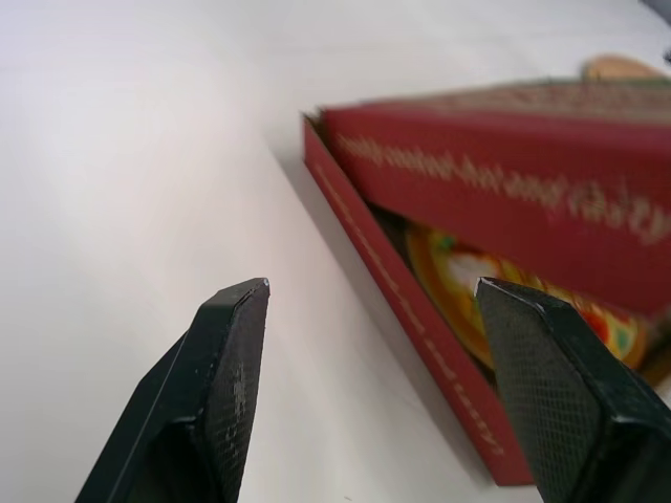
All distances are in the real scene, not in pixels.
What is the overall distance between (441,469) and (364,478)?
39 mm

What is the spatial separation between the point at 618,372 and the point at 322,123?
0.670 ft

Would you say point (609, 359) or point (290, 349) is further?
point (290, 349)

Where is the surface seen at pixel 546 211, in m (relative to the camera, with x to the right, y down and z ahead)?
(0.064, -0.012, 0.128)

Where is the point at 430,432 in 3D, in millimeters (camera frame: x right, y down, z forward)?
(44, 87, 201)

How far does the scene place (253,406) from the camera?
0.084 m

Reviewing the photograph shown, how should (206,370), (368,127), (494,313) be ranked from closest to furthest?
(206,370) < (494,313) < (368,127)

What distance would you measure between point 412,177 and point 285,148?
0.387ft

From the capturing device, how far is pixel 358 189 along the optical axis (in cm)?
22.8

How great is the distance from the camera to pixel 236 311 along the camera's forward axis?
76 millimetres

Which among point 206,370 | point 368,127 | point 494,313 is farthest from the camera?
point 368,127

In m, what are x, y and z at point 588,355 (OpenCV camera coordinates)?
(0.039, 0.016, 0.065)

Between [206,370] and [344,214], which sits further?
[344,214]

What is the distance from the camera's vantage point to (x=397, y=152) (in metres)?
0.185

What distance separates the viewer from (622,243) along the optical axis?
0.113 meters

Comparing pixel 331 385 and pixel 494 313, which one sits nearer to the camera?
pixel 494 313

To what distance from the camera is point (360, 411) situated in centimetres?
19.6

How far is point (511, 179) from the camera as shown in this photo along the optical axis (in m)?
0.136

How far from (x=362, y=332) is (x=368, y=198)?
7.1cm

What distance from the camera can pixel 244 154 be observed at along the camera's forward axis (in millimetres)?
259

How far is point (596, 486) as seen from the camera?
61mm

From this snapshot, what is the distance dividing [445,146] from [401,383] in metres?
0.119

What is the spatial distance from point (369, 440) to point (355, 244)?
4.16 inches
